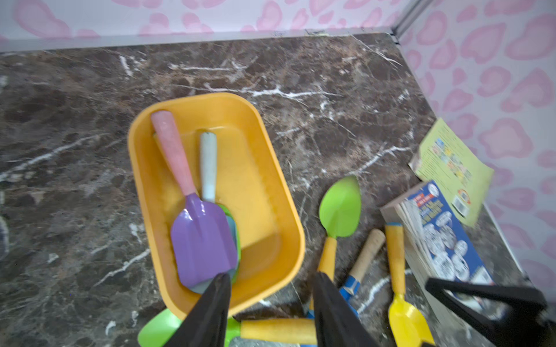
(1) To approach the pale green blade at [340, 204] from its side facing toward the gripper, should you come in from the right or left, in the camera's view?
Solution: left
(2) From the wrist camera's view, on which side of the gripper, left or right, could another object sit without sharing the pale green blade's side?
Solution: left
